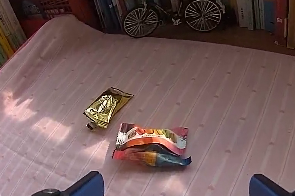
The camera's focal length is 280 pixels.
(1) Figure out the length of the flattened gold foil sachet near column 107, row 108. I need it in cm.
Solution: 7.0
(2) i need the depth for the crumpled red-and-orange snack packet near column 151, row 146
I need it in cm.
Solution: 30.5
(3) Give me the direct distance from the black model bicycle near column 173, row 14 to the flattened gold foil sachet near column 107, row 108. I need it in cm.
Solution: 21.4
